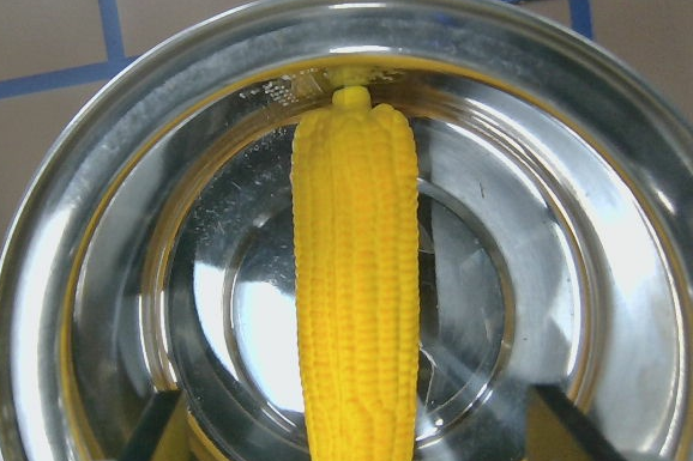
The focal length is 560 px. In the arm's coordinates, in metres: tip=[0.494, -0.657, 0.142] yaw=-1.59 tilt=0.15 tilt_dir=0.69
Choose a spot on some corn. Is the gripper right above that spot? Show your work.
Corn: pixel (353, 174)
Going straight down, the gripper lands at: (358, 355)
Error right in the image ≈ 0.000 m
Error up in the image ≈ 0.068 m
Image right, in the arm's axes = (cos(yaw), sin(yaw)) = (cos(-1.59), sin(-1.59)) = (-0.019, -1.000)
Image up, in the arm's axes = (-sin(yaw), cos(yaw)) = (1.000, -0.019)
Move = error right × image right + error up × image up = 0.000 × (-0.019, -1.000) + 0.068 × (1.000, -0.019) = (0.068, -0.001) m
Goal = tip + move = (0.494, -0.657) + (0.068, -0.001) = (0.562, -0.658) m
Length of the move = √(0.068² + (-0.001)²) = 0.068 m
Lined up (within 0.02 m)? 0.068 ≥ 0.02, so no
